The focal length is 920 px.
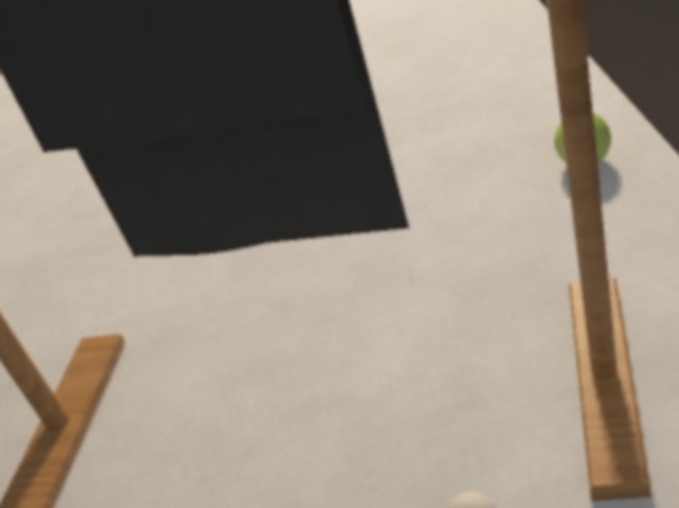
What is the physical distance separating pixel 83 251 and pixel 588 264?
457 millimetres

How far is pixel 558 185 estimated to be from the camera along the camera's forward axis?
2.198 ft

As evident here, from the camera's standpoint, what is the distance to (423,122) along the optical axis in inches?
31.19

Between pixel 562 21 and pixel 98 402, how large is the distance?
392mm

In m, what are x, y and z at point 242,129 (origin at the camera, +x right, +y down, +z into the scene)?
(-0.047, -0.060, 0.450)

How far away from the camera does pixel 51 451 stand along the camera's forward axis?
0.57 m

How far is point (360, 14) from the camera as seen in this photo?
3.317 ft

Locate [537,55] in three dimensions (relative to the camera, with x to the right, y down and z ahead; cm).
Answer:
(18.3, -18.5, 83.8)

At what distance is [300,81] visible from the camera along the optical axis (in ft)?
1.31

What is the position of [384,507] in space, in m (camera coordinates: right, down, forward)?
(0.024, 0.135, 0.485)

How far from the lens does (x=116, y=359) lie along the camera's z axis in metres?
0.64

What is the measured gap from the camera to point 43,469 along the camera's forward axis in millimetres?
558

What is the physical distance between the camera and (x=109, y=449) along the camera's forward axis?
0.57 m

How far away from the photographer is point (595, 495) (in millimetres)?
447
